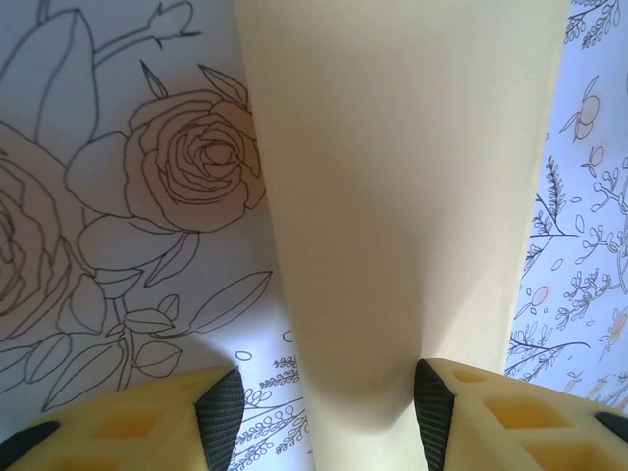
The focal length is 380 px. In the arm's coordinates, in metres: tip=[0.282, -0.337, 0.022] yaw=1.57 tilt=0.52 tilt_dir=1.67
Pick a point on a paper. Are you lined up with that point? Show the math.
Paper: pixel (402, 196)
Where the gripper would land: (310, 359)
Offset right in the picture ≈ 0.024 m
Offset up in the picture ≈ 0.041 m
Picture right, in the arm's axes = (cos(yaw), sin(yaw)) = (cos(1.57), sin(1.57)) = (0.001, 1.000)
Picture up, in the arm's axes = (-sin(yaw), cos(yaw)) = (-1.000, 0.001)
Move = offset right × picture right + offset up × picture up = 0.024 × (0.001, 1.000) + 0.041 × (-1.000, 0.001) = (-0.041, 0.024) m
Target = tip + move = (0.282, -0.337) + (-0.041, 0.024) = (0.241, -0.313) m
Length of the move = √((-0.041)² + 0.024²) = 0.048 m
Lined up (within 0.02 m)? 0.048 ≥ 0.02, so no
